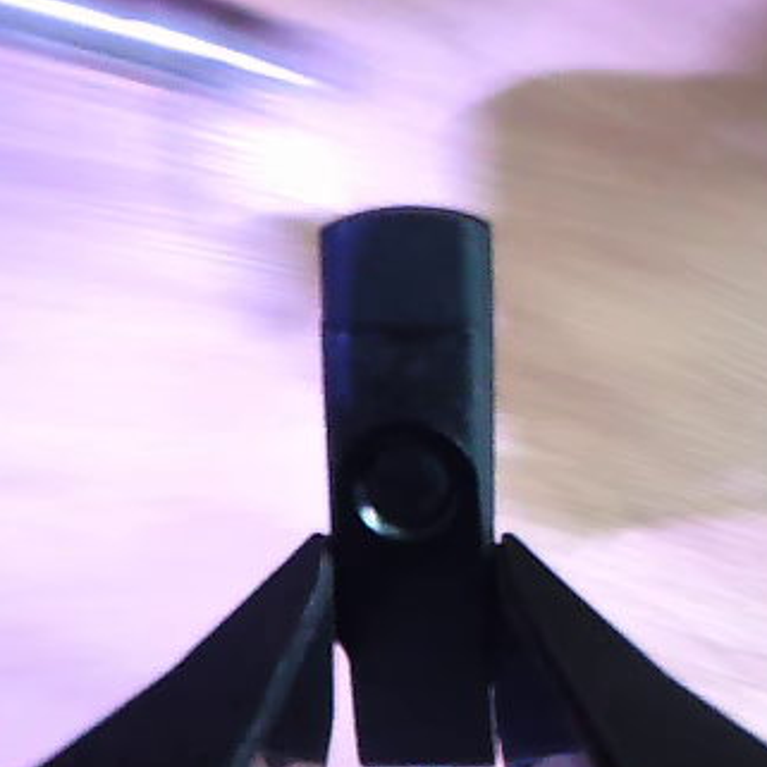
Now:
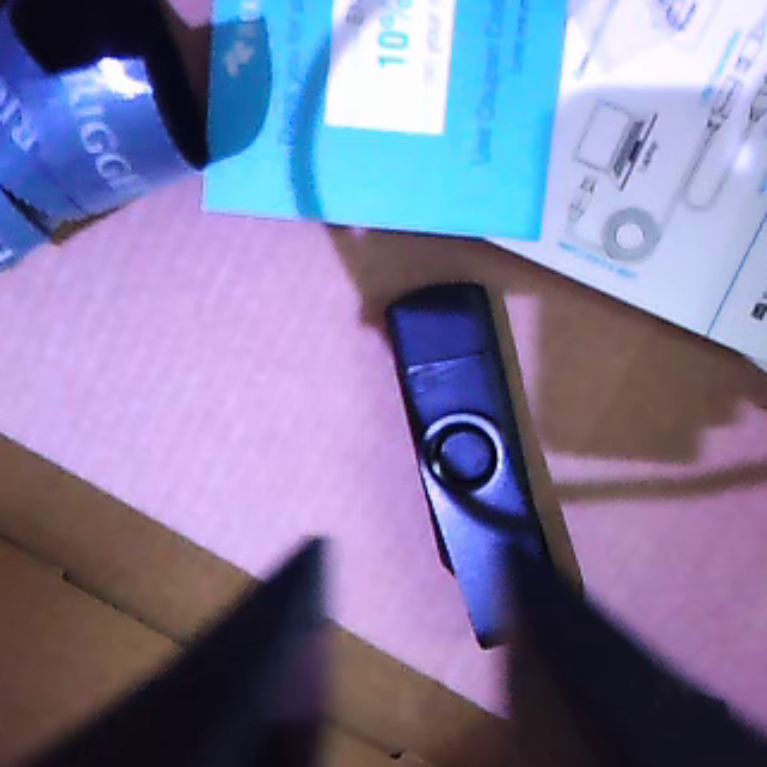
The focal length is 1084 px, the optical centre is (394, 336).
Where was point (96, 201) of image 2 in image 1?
out of view
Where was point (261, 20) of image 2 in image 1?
out of view
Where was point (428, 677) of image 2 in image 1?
out of view
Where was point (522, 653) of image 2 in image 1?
on the gripper
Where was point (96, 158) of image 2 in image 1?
out of view
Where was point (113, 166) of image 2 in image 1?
out of view
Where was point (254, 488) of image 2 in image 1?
out of view
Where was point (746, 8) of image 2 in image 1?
out of view
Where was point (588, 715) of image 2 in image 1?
on the gripper
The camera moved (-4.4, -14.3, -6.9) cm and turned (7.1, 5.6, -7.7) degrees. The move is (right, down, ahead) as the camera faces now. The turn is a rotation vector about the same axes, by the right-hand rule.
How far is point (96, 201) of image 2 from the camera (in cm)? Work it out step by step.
Same point in image 1: out of view, so can't triangulate
Depth by eye ≈ 17.8 cm
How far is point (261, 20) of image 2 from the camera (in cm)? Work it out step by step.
Same point in image 1: out of view, so can't triangulate
Depth by eye ≈ 18.9 cm
